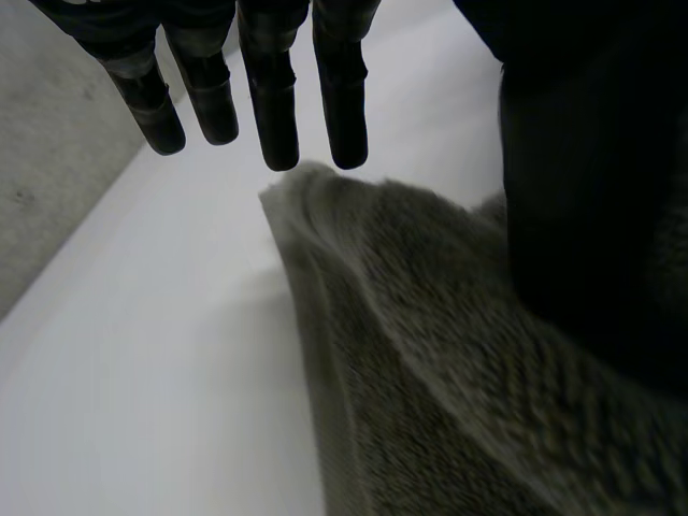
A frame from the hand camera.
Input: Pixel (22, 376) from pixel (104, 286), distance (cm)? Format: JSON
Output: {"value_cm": 9.7}
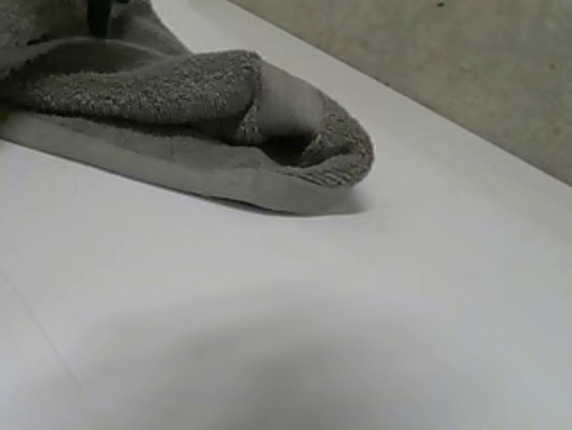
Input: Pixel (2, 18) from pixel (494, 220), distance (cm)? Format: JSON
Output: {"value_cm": 33.1}
